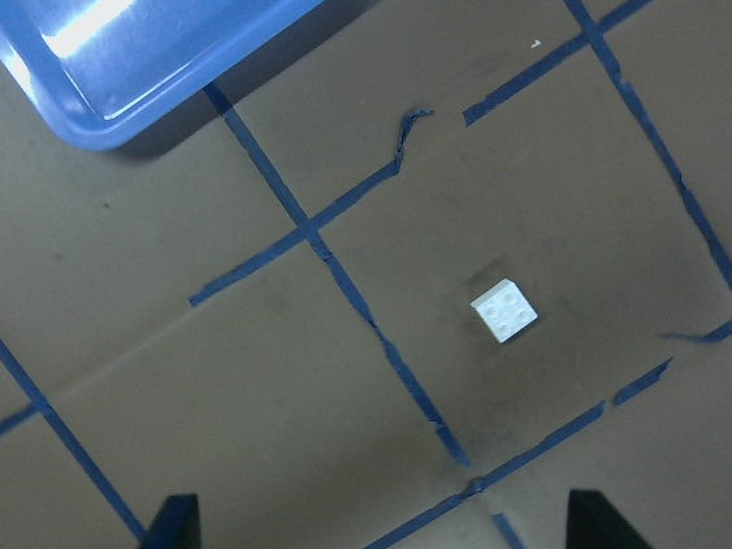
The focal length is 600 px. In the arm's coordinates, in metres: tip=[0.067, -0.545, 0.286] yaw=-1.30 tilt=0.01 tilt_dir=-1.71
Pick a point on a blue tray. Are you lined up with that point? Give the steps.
Blue tray: pixel (105, 53)
Going straight down, the gripper lands at: (348, 329)
Error right in the image ≈ -0.167 m
Error up in the image ≈ 0.198 m
Image right, in the arm's axes = (cos(yaw), sin(yaw)) = (cos(-1.30), sin(-1.30)) = (0.267, -0.964)
Image up, in the arm's axes = (-sin(yaw), cos(yaw)) = (0.964, 0.267)
Move = error right × image right + error up × image up = -0.167 × (0.267, -0.964) + 0.198 × (0.964, 0.267) = (0.146, 0.214) m
New position = tip + move = (0.067, -0.545) + (0.146, 0.214) = (0.213, -0.331) m
Distance to move = √(0.146² + 0.214²) = 0.259 m
Lined up (within 0.02 m)? 0.259 ≥ 0.02, so no
